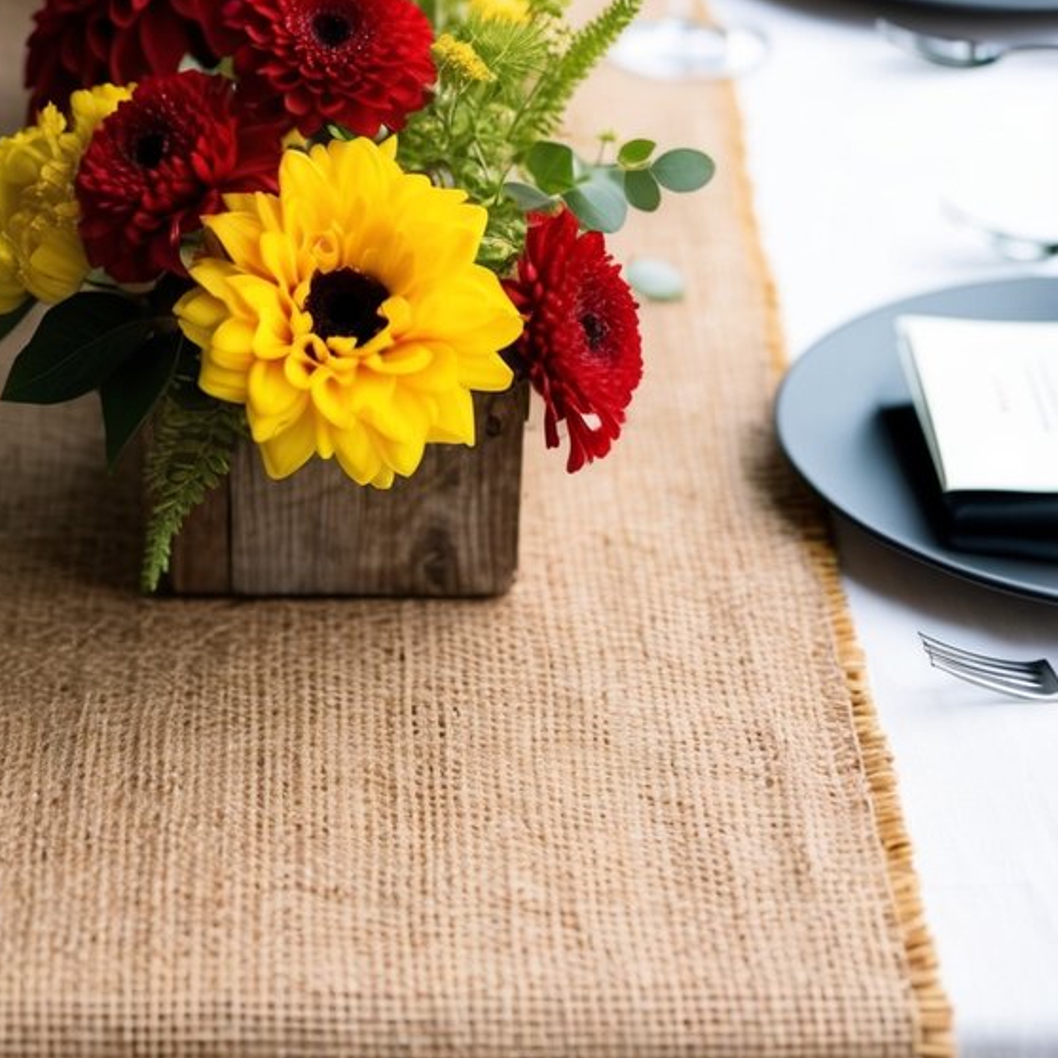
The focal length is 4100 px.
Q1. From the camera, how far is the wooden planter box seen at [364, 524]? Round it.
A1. ~139 cm

